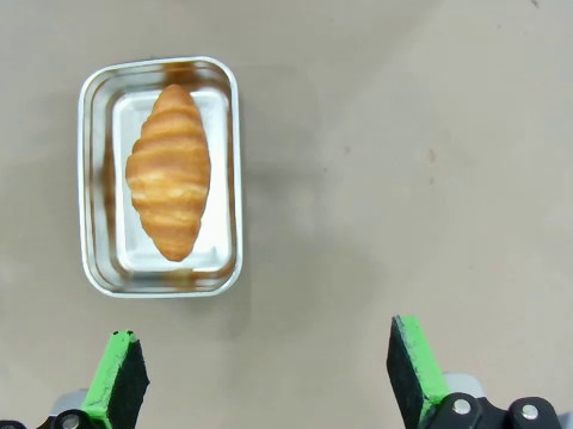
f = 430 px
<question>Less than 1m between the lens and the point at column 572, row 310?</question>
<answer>Yes</answer>
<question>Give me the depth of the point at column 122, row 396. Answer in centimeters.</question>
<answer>It's 10.3cm away.</answer>
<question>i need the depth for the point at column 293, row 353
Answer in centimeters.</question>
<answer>37.5cm from the camera.</answer>
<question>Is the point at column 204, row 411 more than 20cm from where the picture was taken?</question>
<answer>Yes</answer>
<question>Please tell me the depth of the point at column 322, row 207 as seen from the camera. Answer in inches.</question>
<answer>Estimated at 14.7in.</answer>
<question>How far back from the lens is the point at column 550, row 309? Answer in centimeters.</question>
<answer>The depth is 38.8cm.</answer>
